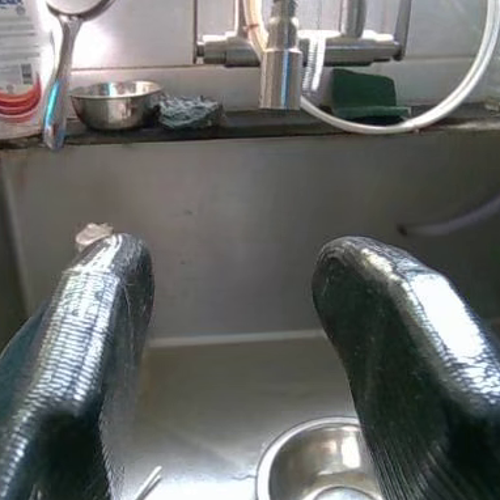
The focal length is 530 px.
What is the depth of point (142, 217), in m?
0.490
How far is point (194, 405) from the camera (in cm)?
47.6
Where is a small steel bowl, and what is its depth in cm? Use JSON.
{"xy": [106, 105], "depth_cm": 45.2}
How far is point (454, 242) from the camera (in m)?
0.529
